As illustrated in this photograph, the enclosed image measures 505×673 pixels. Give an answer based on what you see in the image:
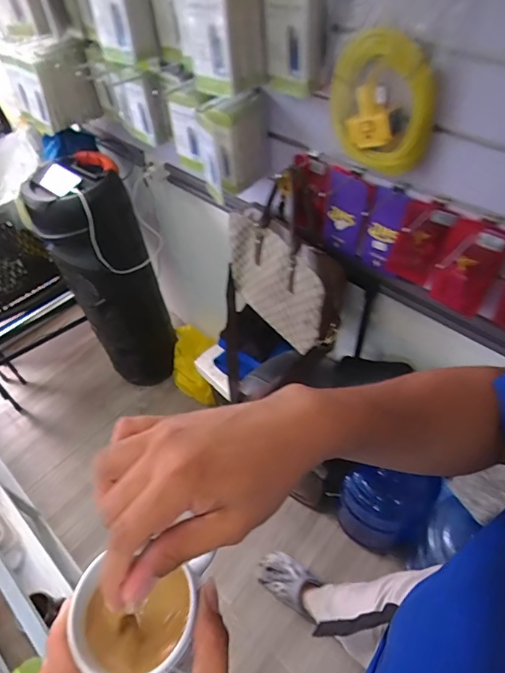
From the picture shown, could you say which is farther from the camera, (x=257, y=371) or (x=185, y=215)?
(x=185, y=215)

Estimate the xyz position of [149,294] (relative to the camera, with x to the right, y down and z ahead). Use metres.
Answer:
(-0.356, -0.147, 1.472)

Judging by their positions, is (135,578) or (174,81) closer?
(135,578)

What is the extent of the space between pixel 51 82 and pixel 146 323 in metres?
0.77

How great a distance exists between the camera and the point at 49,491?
157.7cm

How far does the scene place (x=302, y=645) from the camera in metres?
1.17

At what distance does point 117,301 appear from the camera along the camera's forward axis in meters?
1.38

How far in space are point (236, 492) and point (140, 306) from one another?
128.6 centimetres

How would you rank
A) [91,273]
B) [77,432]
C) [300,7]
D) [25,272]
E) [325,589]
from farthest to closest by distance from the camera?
[77,432] → [25,272] → [91,273] → [325,589] → [300,7]

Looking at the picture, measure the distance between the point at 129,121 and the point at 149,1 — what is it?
0.963 ft

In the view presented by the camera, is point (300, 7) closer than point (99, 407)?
Yes

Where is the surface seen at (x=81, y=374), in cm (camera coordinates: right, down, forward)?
(-74.3, 16.6, 184.8)

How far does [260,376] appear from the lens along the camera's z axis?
115.2cm

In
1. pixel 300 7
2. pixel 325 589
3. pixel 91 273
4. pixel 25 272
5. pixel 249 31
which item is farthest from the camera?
pixel 25 272

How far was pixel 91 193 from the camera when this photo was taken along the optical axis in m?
1.08

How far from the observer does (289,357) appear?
1114 mm

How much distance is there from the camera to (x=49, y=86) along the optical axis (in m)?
1.01

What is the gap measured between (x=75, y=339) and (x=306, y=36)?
4.862 ft

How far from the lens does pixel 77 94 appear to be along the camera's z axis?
1.07 m

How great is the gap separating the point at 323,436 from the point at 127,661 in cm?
18.8

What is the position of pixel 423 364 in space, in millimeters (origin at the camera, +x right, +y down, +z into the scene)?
(395, 65, 982)

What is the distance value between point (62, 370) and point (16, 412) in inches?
9.48

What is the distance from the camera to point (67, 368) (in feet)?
5.97
